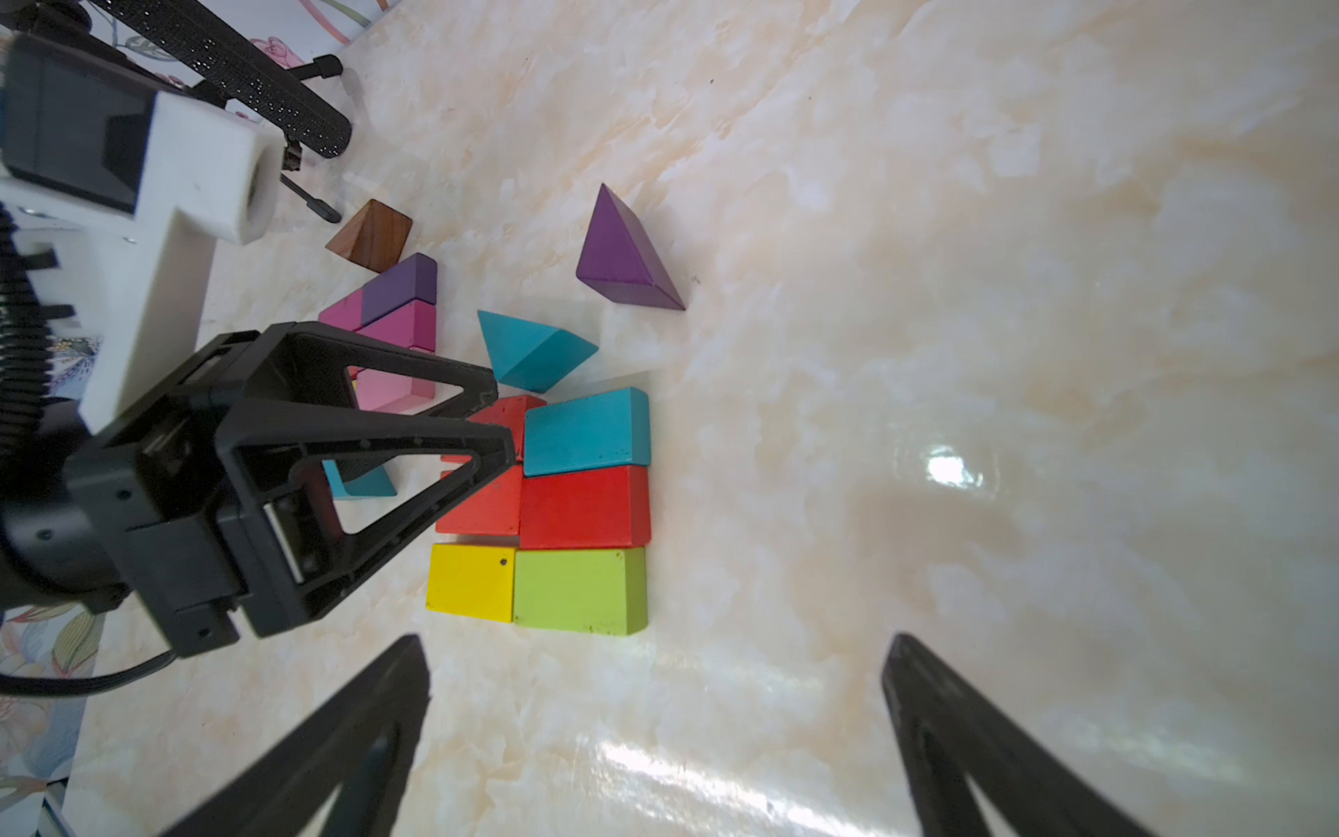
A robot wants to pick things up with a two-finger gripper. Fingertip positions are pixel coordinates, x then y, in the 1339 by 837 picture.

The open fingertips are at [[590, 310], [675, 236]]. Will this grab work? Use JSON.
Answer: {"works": true}

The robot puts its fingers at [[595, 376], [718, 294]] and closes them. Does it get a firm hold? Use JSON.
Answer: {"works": false, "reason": "slips"}

